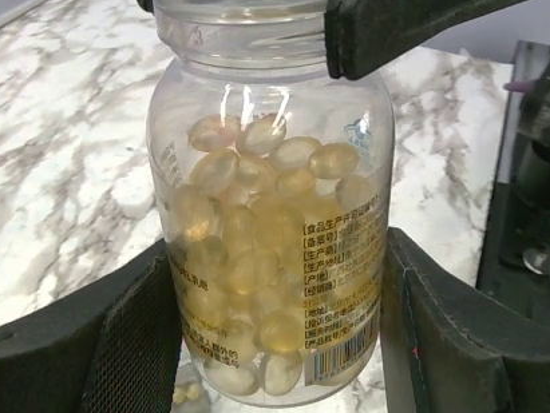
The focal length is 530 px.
Looking at this photo, is pixel (292,153) farther from the camera than pixel (349,365)?
=> no
Distance of pixel (240,40) from the lens? A rough figure will do.
=> 8 centimetres
Depth to pixel (78,259), please. A rough figure will do.
=> 47 centimetres
For this image, is the camera closer to pixel (521,238) or not, when compared with pixel (541,15)?
=> yes
Along the viewing direction, how far away is pixel (72,312)? A rough figure will do.
=> 9 centimetres
Kindly provide the distance between pixel (78,259) and pixel (521,238). A rough figure will do.
=> 39 centimetres
